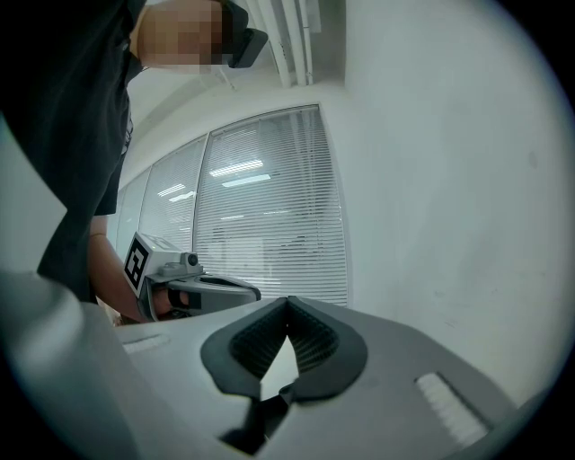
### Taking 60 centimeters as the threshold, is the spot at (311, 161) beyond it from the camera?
yes

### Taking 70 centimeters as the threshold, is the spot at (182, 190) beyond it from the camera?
yes

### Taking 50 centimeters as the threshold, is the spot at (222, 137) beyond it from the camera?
yes

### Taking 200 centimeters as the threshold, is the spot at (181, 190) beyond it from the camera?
no

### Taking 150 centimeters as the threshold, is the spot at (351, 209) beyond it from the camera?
no

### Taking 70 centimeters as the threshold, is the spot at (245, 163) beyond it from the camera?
yes

